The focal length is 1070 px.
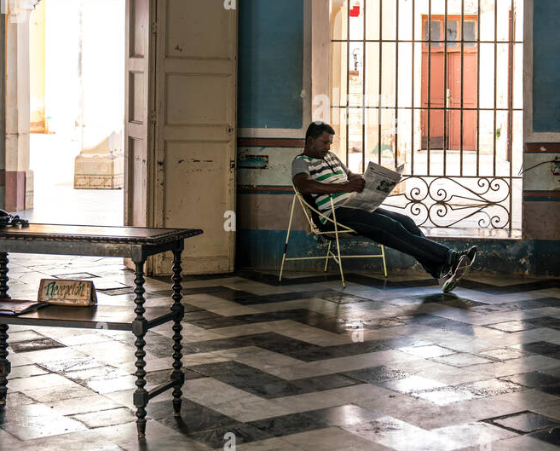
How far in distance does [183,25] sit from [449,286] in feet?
9.58

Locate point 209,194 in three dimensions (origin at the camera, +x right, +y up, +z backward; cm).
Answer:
(-56, 25, -862)

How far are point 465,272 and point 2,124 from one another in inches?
150

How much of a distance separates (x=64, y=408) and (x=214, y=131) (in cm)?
380

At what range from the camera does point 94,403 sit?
5.23 metres

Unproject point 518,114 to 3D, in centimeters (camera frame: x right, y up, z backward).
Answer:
(313, 145, -1375)

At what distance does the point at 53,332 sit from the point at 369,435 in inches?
107

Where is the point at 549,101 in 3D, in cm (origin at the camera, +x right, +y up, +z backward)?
(219, 101, -848)

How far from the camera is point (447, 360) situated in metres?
6.04

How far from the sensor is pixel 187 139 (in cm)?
851

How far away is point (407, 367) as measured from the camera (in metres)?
5.89

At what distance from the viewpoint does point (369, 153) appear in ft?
47.1

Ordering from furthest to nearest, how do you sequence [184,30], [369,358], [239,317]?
[184,30] → [239,317] → [369,358]

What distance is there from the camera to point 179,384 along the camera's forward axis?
510 centimetres

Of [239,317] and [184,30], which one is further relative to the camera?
[184,30]

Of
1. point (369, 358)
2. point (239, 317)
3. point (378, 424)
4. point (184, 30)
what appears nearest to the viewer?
point (378, 424)

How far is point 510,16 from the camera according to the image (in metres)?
8.96

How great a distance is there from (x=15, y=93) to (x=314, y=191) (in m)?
5.31

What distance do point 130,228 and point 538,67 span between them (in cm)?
457

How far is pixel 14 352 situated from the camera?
6260 millimetres

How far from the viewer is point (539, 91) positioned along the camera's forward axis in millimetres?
8493

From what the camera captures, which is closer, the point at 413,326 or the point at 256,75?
the point at 413,326

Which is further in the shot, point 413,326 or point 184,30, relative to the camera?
point 184,30
